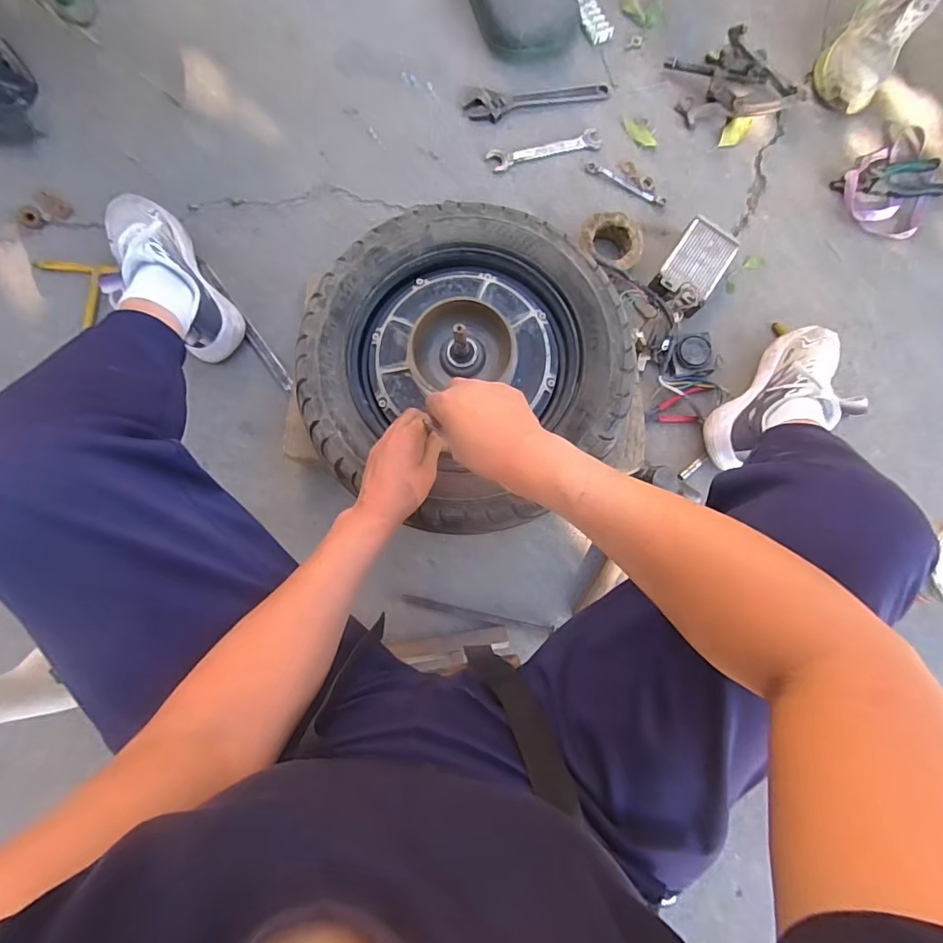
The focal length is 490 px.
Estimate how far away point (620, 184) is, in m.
0.781
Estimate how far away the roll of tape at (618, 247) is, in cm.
76.0
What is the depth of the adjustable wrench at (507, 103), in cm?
81.0
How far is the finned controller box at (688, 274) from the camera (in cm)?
74.5
